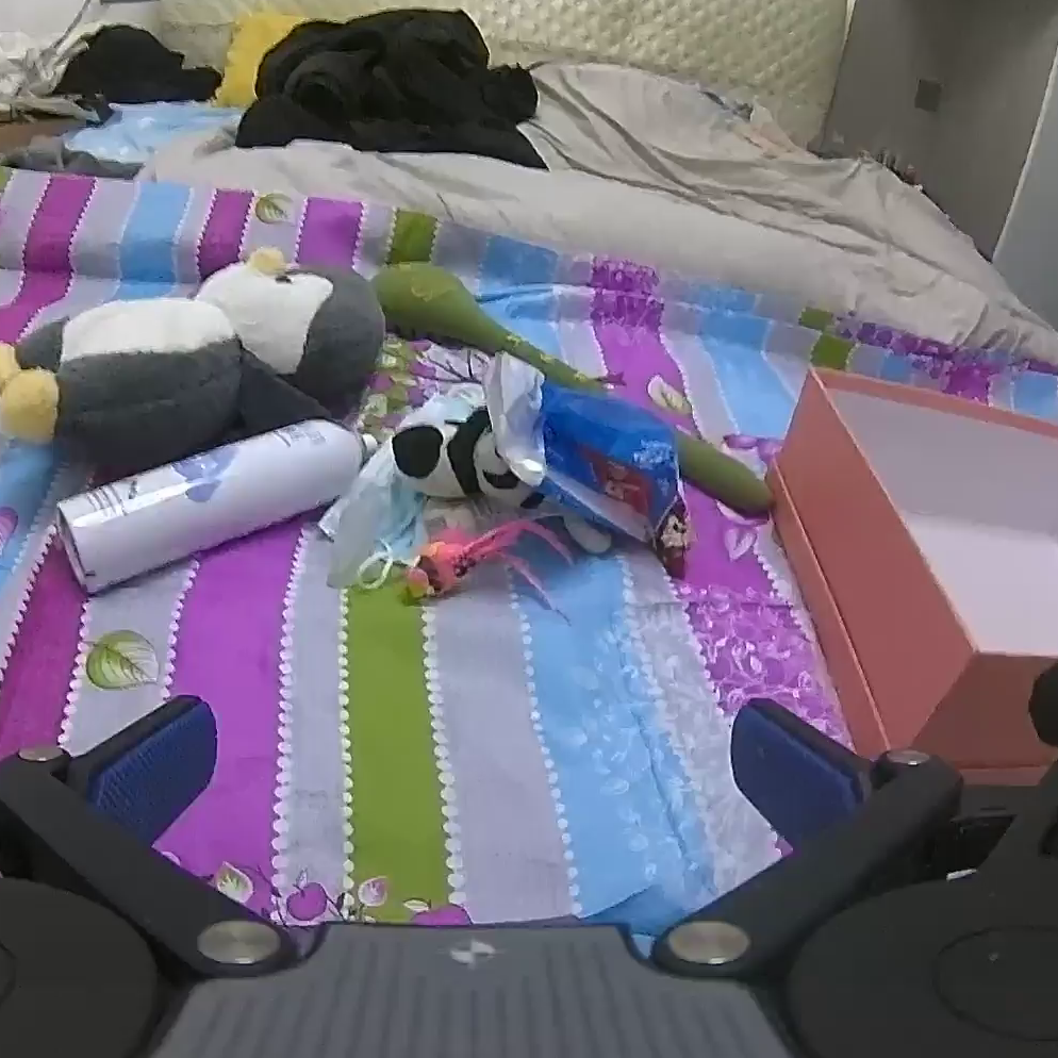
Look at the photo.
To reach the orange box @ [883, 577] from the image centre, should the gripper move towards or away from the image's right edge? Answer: Towards.
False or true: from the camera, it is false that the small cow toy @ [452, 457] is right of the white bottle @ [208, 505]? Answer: False.
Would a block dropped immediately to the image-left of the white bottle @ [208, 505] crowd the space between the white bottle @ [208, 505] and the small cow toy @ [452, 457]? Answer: No.
